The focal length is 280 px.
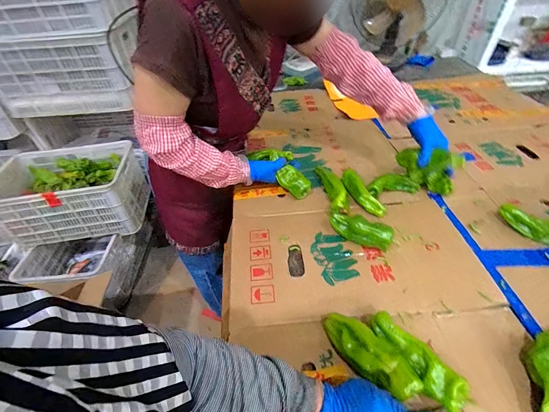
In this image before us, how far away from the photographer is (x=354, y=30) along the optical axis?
1.38m

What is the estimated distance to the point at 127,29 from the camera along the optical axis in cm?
139.7

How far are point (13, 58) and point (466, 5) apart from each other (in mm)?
2121

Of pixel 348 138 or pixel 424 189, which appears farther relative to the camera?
pixel 348 138

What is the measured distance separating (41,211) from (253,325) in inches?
53.59

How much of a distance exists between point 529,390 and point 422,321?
15.9cm

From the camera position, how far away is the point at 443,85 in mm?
1268

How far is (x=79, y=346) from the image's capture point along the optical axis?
0.18 meters

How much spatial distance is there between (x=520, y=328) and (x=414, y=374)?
0.25 meters

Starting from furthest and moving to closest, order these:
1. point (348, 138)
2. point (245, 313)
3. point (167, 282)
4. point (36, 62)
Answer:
point (167, 282) > point (36, 62) > point (348, 138) > point (245, 313)

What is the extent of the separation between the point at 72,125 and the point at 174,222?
4.542 feet

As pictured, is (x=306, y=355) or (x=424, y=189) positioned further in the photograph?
(x=424, y=189)

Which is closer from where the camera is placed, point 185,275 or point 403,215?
point 403,215

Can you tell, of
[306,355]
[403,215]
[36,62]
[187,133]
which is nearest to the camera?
[306,355]

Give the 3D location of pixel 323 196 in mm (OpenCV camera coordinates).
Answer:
(135, -26, 774)

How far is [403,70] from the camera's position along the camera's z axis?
57.07 inches

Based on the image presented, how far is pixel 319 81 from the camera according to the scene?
142.2 cm

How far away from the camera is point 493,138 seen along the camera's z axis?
0.92 metres

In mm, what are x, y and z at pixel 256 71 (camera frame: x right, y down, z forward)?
(-41, -299, 618)

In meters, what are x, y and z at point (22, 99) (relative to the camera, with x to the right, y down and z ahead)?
(-1.236, -0.521, 1.370)

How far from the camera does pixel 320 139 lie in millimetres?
1020

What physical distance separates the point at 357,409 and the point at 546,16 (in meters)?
2.00

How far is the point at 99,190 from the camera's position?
131.6 cm
